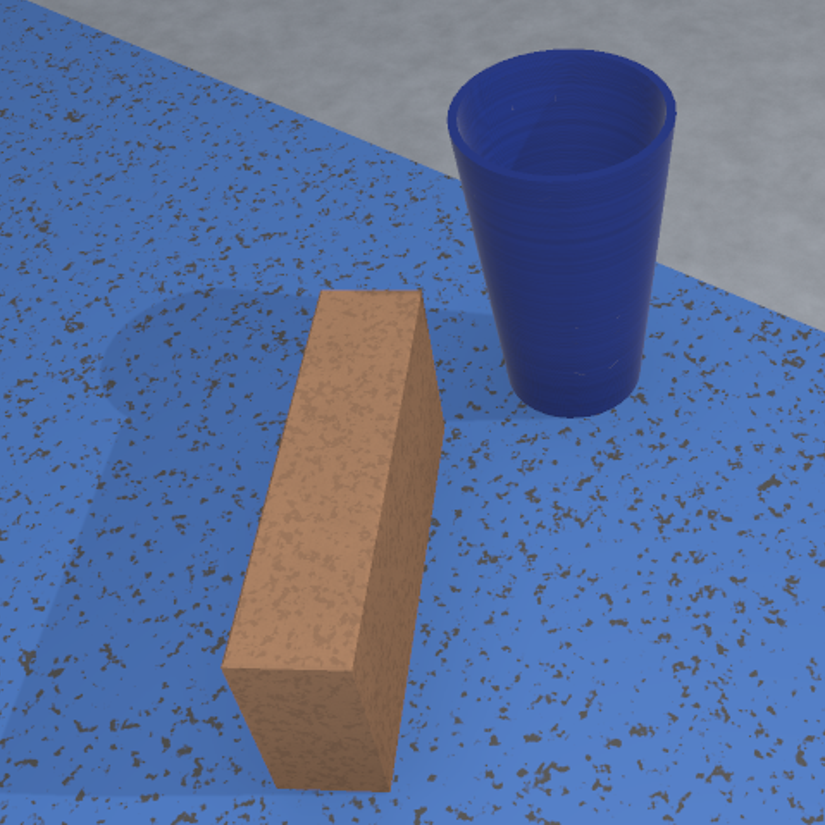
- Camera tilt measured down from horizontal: 47°
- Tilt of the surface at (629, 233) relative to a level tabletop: 85°
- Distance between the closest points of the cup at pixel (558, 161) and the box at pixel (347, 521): 2.3 centimeters
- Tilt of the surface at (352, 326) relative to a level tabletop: 0°
